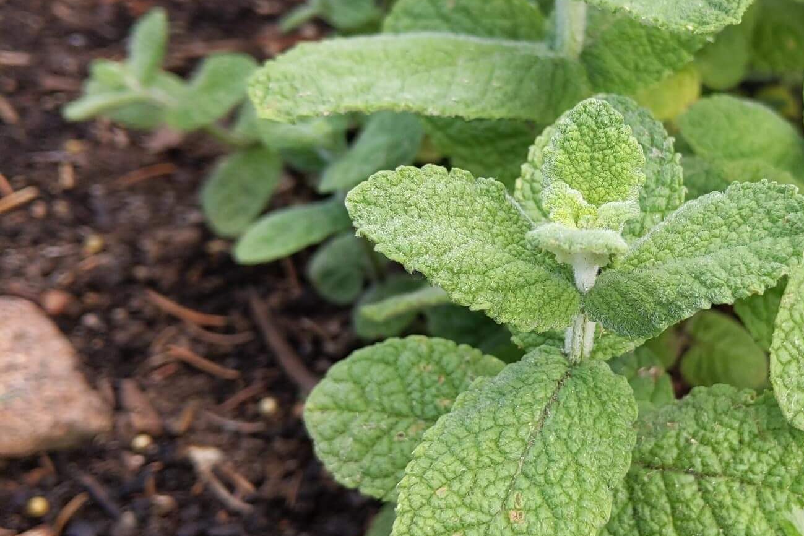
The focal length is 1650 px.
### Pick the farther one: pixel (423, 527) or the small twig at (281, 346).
the small twig at (281, 346)

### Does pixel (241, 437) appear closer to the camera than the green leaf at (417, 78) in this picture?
no

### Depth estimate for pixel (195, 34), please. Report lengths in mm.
435 mm

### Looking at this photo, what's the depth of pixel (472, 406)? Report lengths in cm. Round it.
26 cm

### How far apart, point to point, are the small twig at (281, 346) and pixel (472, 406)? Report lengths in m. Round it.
0.12 m

